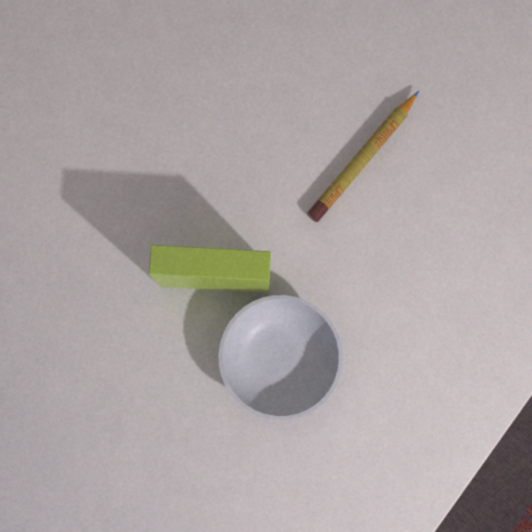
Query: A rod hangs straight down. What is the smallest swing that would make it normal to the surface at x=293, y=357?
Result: About 0°.
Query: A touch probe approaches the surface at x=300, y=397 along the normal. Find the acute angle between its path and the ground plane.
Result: About 45°.
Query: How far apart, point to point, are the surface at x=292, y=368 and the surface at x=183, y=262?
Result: About 130 mm.
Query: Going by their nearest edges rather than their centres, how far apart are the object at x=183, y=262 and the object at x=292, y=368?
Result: About 6 mm.
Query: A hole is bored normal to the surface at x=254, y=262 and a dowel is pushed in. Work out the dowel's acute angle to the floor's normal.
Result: About 0°.
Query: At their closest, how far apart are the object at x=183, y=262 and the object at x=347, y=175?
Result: About 53 mm.
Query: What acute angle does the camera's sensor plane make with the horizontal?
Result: About 9°.
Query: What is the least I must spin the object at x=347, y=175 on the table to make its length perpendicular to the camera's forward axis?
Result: About 50°.
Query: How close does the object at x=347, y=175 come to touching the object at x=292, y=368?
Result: About 71 mm.
